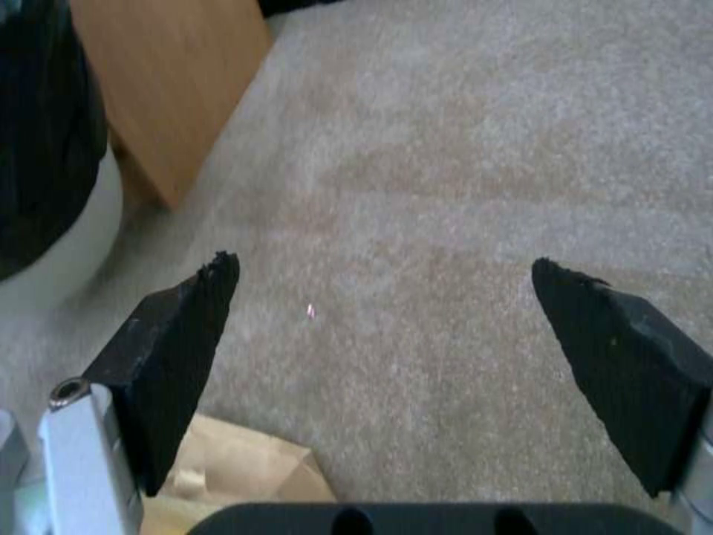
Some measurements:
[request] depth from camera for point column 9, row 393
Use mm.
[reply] 424
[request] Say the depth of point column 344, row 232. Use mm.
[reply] 381
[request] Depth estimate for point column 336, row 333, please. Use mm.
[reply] 324
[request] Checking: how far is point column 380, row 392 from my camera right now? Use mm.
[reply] 285
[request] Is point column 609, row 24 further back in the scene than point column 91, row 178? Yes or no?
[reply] Yes
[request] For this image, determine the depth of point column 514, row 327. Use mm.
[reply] 276
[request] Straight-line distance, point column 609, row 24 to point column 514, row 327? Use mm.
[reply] 311
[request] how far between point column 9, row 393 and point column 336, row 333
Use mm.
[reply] 409
